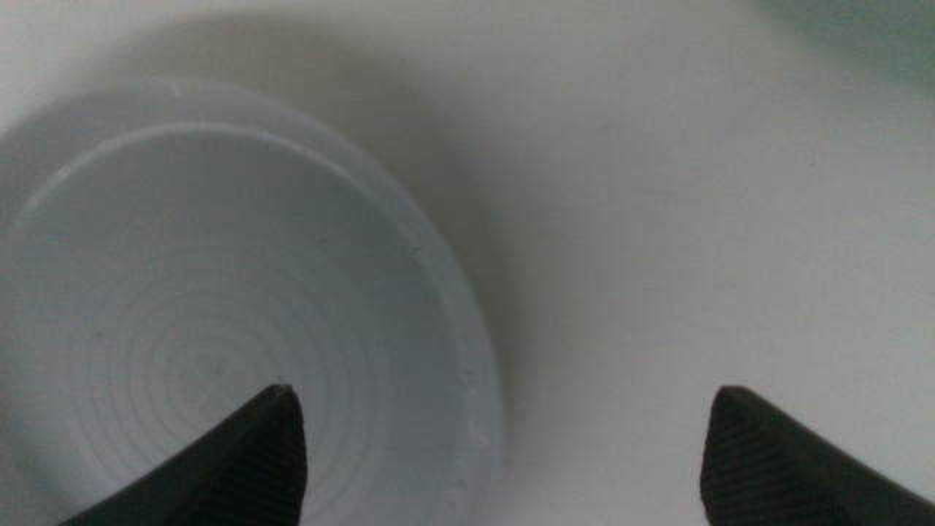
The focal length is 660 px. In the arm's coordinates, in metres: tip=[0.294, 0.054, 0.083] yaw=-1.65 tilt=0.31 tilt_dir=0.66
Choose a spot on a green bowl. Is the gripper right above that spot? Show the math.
Green bowl: pixel (877, 29)
Spot straight below the gripper: (548, 336)
Error right in the picture: about 0.083 m
Error up in the picture: about 0.085 m
Picture right, in the arm's axes = (cos(yaw), sin(yaw)) = (cos(-1.65), sin(-1.65)) = (-0.079, -0.997)
Picture up, in the arm's axes = (-sin(yaw), cos(yaw)) = (0.997, -0.079)
Move = error right * picture right + error up * picture up = 0.083 * (-0.079, -0.997) + 0.085 * (0.997, -0.079) = (0.078, -0.089) m
Target = tip + move = (0.294, 0.054) + (0.078, -0.089) = (0.372, -0.035) m
Distance to move = sqrt(0.078^2 + (-0.089)^2) = 0.118 m
Lined up (within 0.02 m)? 0.118 >= 0.02, so no
